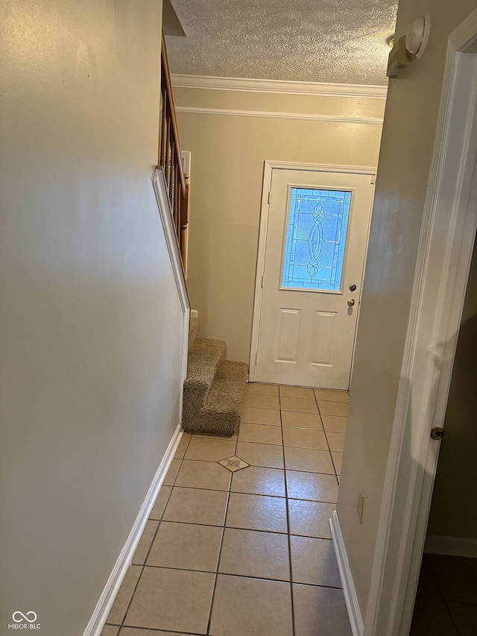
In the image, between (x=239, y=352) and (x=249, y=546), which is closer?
(x=249, y=546)

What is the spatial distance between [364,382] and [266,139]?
268cm

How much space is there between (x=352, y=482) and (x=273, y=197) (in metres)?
2.64

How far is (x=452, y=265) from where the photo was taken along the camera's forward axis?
4.01 ft

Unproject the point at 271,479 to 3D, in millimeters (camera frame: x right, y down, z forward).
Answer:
(199, 972, 2645)

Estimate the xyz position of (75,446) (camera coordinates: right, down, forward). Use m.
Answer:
(-0.47, 0.38, 1.28)

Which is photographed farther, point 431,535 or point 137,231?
point 431,535

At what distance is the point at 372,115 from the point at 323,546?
3298mm

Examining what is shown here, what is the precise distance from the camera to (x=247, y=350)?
4.18 meters

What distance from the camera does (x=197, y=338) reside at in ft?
13.2

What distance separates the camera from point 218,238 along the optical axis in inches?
156

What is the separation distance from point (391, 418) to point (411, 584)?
537 millimetres

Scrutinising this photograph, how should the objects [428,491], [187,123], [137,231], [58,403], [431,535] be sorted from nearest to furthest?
[58,403] < [428,491] < [137,231] < [431,535] < [187,123]

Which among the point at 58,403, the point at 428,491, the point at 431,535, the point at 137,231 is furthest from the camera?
the point at 431,535

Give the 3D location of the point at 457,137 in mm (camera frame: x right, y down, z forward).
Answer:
(575, -474, 1157)

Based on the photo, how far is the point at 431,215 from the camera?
48.4 inches

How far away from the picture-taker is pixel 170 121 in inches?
96.4

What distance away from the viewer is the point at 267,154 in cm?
381

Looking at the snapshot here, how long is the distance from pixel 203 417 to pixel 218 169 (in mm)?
2133

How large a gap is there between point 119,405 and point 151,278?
0.65 metres

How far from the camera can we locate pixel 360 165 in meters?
3.79

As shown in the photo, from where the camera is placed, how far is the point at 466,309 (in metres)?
1.82

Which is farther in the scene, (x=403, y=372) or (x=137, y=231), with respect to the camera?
(x=137, y=231)
